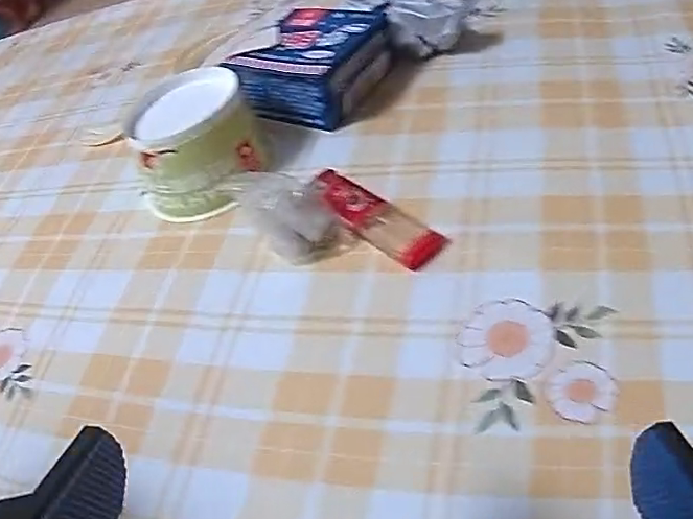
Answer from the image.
Prompt: Is it wrong to say the red packet at (380, 219) isn't to the right of the green paper cup?
Response: yes

Prompt: Told to pick the object farther left in the photo, which should the robot choose: the red packet at (380, 219) or the green paper cup?
Response: the green paper cup

